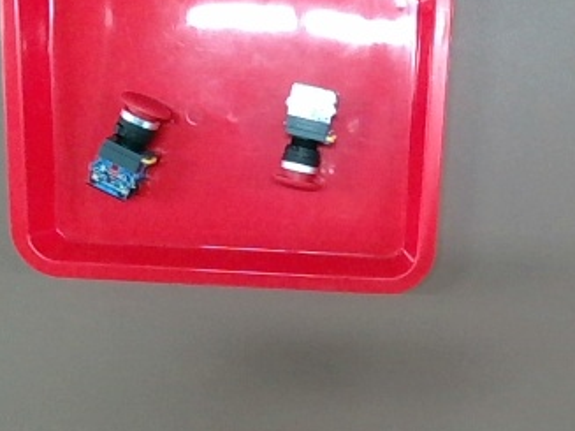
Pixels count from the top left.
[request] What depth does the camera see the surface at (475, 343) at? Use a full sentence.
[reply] The z-distance from the camera to the surface at (475, 343) is 56.5 cm.
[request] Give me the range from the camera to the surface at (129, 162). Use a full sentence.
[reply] Looking through the camera, the surface at (129, 162) is about 54.0 cm away.
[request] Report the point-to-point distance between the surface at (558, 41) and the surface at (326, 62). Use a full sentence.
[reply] The distance from the surface at (558, 41) to the surface at (326, 62) is 18.5 cm.
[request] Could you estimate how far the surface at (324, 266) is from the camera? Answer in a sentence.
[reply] The camera's distance to the surface at (324, 266) comes out to 55.5 cm.
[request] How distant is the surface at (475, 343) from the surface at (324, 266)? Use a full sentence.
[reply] The actual distance between the surface at (324, 266) and the surface at (475, 343) is close to 14.8 cm.
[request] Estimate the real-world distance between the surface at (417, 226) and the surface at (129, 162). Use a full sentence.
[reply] The actual distance between the surface at (417, 226) and the surface at (129, 162) is close to 22.6 cm.
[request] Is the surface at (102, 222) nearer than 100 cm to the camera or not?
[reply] Yes
